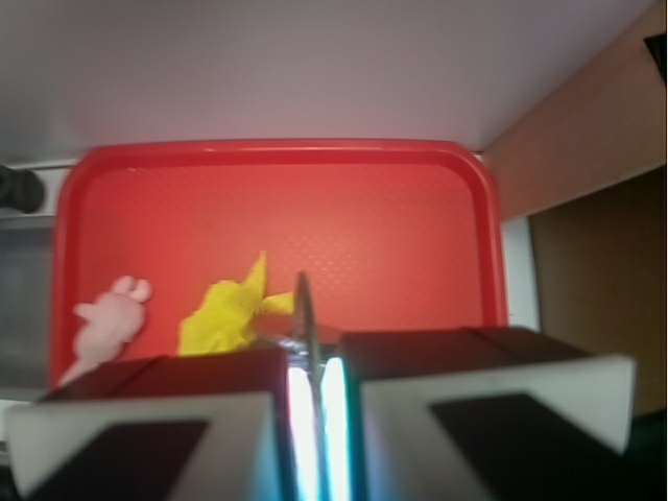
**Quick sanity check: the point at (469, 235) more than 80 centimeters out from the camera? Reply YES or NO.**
NO.

